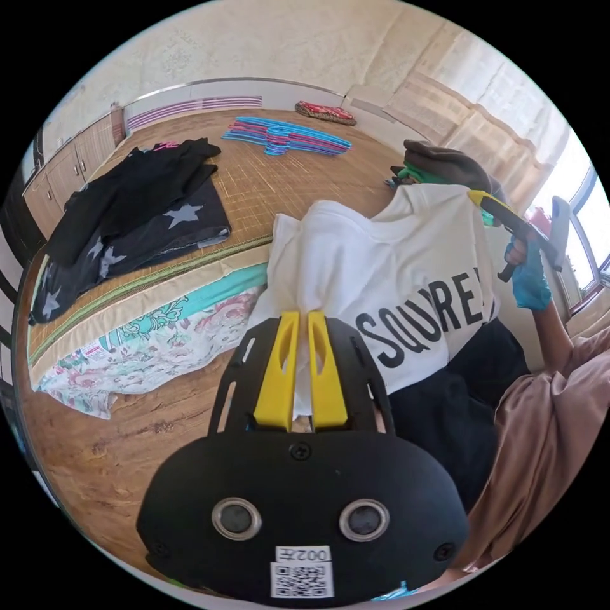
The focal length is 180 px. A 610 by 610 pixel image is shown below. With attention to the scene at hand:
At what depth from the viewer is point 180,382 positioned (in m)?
0.64

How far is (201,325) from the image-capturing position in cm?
27.9

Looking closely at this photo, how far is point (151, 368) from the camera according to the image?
30.7 centimetres

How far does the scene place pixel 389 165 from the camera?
80.4 centimetres

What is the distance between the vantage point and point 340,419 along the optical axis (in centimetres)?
6.0

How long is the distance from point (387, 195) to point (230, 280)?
23.89 inches

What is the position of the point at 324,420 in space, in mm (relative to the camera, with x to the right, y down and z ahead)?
(6, 42, 60)

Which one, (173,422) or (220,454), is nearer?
(220,454)

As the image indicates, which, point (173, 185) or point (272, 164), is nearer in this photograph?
point (173, 185)

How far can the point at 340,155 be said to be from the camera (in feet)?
2.08

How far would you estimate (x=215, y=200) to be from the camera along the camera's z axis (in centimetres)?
30.6

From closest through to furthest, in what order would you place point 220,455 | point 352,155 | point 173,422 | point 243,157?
point 220,455
point 243,157
point 173,422
point 352,155

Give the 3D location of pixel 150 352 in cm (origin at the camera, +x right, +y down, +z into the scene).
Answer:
(-29.7, 8.3, 25.8)

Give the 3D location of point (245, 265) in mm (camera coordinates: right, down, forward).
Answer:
(-91, -64, 251)

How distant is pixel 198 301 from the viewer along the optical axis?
0.23 m

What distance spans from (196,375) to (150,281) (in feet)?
2.05

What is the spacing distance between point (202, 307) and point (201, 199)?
0.25 m

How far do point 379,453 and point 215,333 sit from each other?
350mm

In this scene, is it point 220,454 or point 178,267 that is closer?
point 220,454

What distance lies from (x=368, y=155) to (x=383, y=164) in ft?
0.36

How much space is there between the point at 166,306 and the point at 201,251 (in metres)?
0.10

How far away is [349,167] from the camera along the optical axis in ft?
1.88

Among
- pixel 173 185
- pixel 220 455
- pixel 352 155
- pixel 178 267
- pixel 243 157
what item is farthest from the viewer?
pixel 352 155
